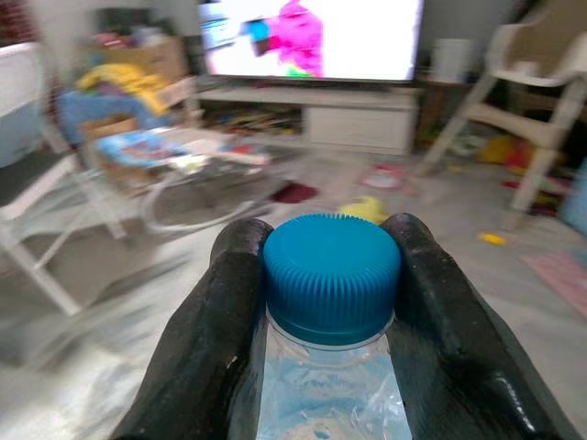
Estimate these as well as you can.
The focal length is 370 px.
[request] how much further is pixel x=42, y=344 than the blue cap at x=330, y=271 from the cam
[reply] About 994 millimeters
[request] how much further is pixel x=569, y=288 than pixel x=392, y=256 from the cam
[reply] About 1064 millimeters
[request] how much further is pixel x=56, y=170 than pixel x=89, y=376 from the cam
[reply] About 175 millimeters
[request] i need the depth for pixel x=462, y=276
[reply] About 69 millimeters
